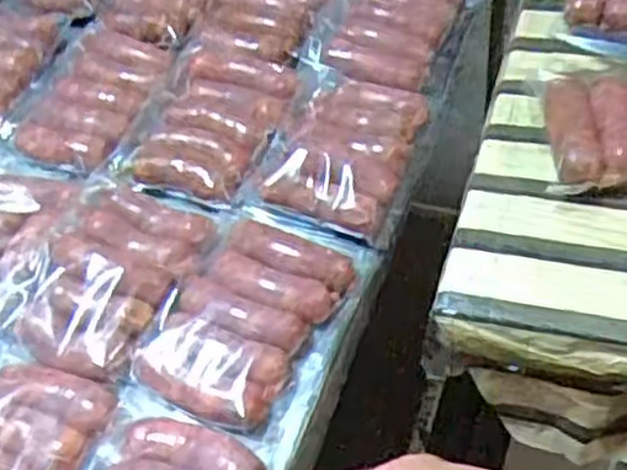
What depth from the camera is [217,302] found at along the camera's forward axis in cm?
51.4

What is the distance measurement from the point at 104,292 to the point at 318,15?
0.29 metres

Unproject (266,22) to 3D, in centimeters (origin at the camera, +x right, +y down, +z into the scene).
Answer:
(-3.7, -16.8, 67.6)

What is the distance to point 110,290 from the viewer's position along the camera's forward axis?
52.2cm

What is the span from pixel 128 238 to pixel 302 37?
0.742ft

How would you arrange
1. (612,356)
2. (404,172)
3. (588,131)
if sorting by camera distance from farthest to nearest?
1. (404,172)
2. (588,131)
3. (612,356)

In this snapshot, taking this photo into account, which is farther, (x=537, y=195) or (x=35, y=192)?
(x=35, y=192)

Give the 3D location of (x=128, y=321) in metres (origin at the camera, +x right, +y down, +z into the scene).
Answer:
(-0.111, 0.052, 0.516)

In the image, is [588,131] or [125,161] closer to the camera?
[588,131]

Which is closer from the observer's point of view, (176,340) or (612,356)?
(612,356)

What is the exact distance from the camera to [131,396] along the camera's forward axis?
0.49 m

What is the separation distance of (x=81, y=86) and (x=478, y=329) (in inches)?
14.70

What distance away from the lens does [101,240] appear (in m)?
0.55

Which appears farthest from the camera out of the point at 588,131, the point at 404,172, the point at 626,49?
the point at 404,172

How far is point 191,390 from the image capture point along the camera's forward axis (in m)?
0.48

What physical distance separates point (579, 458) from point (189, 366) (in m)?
0.23

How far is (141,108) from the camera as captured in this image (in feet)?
2.10

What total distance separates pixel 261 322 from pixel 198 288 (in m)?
0.05

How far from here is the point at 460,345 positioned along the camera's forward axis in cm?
44.7

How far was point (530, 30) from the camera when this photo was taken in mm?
576

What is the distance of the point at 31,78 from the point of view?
2.217 feet

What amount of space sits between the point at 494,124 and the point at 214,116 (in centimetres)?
20.4

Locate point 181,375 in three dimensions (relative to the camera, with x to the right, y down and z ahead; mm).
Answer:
(-75, 80, 485)
